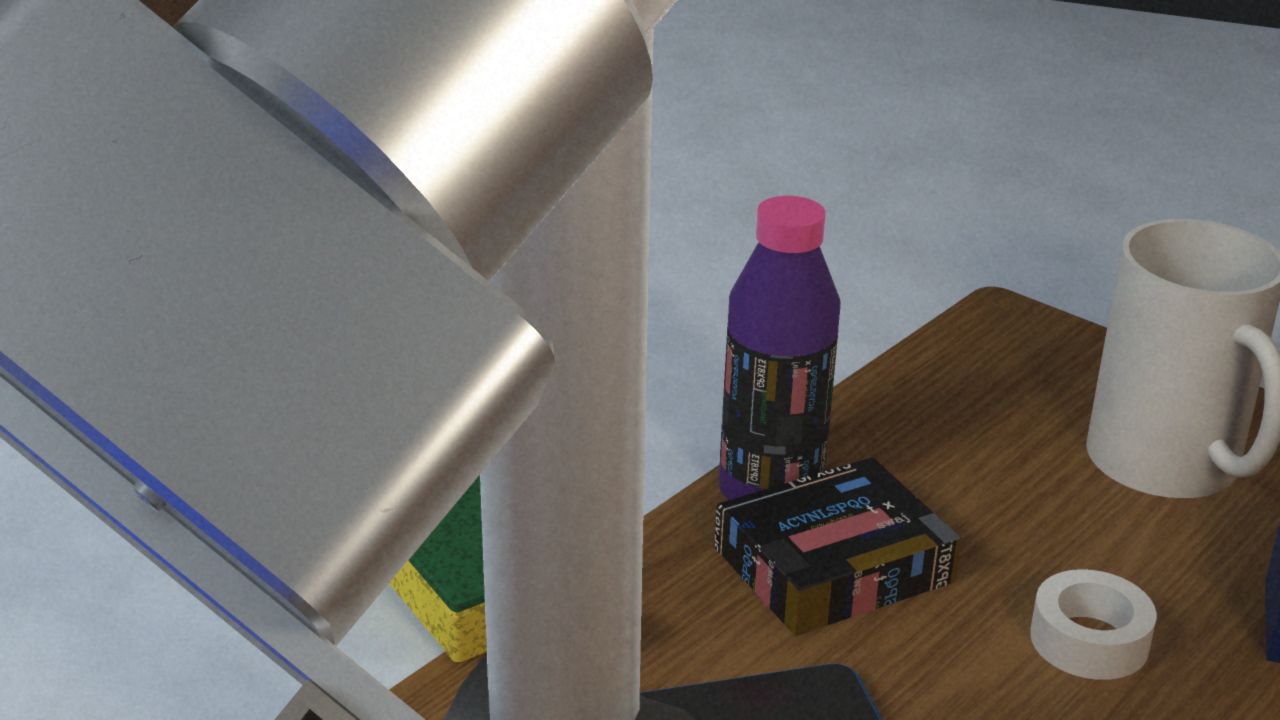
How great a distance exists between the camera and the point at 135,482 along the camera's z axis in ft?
0.842

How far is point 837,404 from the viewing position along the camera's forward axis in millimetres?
957

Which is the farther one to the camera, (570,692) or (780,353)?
(780,353)

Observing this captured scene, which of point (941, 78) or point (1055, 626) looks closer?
point (1055, 626)

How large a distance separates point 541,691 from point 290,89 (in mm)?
321

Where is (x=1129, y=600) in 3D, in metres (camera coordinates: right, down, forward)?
(0.210, 0.103, 0.796)

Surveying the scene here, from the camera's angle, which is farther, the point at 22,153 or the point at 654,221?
the point at 654,221

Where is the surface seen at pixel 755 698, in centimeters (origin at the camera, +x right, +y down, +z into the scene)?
(4.7, 13.7, 75.3)

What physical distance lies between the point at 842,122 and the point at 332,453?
1.040 meters

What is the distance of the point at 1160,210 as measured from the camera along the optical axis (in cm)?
115.8

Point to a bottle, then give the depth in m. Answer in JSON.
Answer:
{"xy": [779, 353], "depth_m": 0.827}

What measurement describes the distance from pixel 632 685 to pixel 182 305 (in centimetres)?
33.4

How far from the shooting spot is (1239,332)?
0.843 metres

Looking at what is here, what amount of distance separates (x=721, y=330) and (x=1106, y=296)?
0.228 metres

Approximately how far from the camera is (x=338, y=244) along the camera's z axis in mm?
257

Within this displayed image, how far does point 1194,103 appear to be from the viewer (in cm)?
130.2

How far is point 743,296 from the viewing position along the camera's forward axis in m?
0.828

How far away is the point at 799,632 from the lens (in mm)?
798
